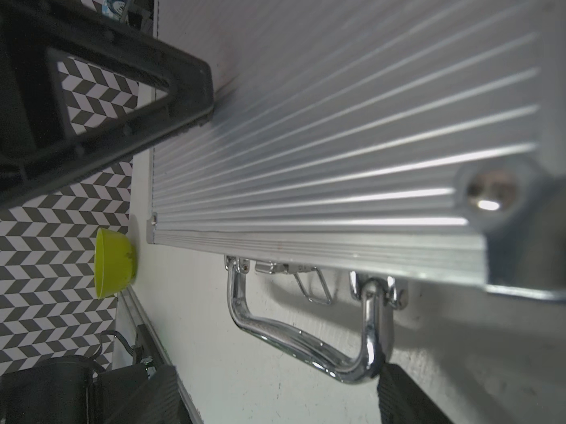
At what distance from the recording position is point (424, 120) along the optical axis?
0.177 ft

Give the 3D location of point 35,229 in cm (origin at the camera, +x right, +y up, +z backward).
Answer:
(-45.5, -3.0, -44.6)

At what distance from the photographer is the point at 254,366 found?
183 millimetres

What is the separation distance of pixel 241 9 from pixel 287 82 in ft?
0.135

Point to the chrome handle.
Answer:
[297,343]

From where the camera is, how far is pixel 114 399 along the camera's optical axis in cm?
26.7

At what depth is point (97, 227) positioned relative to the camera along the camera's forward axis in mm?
513

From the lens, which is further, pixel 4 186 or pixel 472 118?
pixel 4 186

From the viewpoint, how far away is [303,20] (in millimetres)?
77

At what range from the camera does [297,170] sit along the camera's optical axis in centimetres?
7.7

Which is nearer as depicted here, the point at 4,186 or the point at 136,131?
the point at 4,186

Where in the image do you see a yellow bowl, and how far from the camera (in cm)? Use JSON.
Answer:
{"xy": [113, 260], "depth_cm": 39.6}

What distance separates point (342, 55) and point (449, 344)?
0.097 m

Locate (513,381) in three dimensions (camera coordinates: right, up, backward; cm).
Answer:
(6.9, -4.8, -9.1)

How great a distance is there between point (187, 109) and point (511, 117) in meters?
0.091

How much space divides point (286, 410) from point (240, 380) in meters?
0.048

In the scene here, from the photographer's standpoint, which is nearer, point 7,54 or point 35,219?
point 7,54

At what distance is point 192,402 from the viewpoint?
9.66 inches

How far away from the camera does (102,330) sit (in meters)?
0.560
